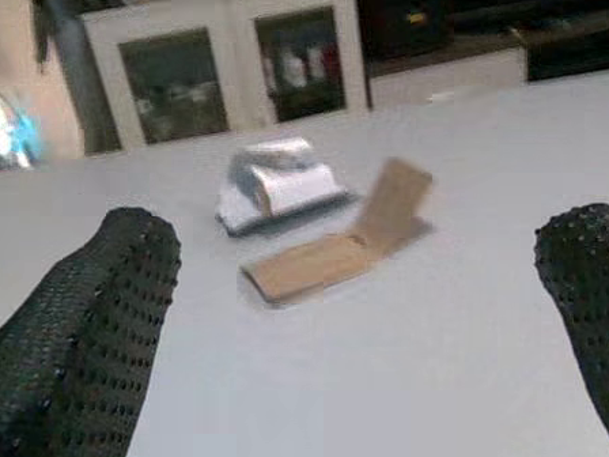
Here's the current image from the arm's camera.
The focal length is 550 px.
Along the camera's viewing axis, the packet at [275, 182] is 42.5 cm out.
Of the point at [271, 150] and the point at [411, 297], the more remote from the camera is the point at [271, 150].
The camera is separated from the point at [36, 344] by 6.4 cm.
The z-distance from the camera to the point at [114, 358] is 7.6 cm.
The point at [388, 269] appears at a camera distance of 37.4 cm.
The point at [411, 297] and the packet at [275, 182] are 14.4 cm apart.
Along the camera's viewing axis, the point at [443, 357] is 28.8 cm out.
